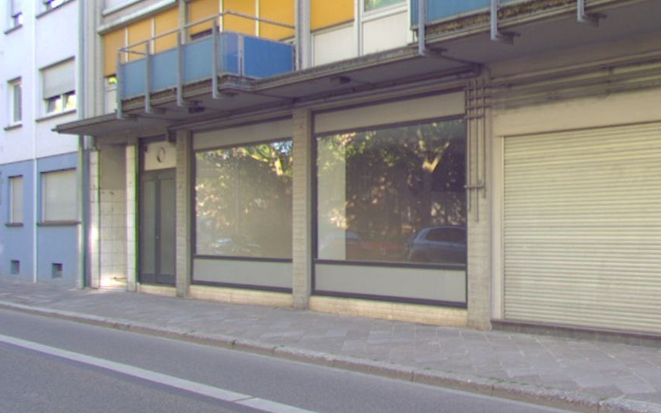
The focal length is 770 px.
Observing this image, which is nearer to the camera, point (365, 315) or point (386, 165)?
point (365, 315)

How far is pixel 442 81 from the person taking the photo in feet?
35.5

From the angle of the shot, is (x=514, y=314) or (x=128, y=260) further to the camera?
(x=128, y=260)

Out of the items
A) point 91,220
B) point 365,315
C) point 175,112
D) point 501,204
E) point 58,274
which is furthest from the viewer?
point 58,274

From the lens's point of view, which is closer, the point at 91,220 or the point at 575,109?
the point at 575,109

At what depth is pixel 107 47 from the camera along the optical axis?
19530 mm

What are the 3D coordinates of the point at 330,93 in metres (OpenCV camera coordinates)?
(0.03, -1.82, 12.88)

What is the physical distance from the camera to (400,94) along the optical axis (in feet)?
38.3

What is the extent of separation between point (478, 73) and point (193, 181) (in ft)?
25.8

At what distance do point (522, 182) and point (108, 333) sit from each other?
7146 millimetres

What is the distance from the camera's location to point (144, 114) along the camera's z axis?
1540 cm

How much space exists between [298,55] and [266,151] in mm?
3085

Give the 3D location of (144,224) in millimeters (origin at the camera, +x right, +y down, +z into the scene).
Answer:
(-4049, 396, 17994)

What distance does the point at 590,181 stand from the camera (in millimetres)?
9132

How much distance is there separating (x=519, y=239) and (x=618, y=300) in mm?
1647

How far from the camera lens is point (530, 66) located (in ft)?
31.8

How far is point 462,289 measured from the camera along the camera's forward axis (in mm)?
10733

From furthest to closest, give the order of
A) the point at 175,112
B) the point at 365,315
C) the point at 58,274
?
the point at 58,274 → the point at 175,112 → the point at 365,315

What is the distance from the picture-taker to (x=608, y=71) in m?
8.95

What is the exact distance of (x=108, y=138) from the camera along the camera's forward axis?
1928cm

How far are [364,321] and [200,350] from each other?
2.50m

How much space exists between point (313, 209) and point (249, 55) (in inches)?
105

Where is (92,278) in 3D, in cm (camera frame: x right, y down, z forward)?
(-563, 168, 1974)
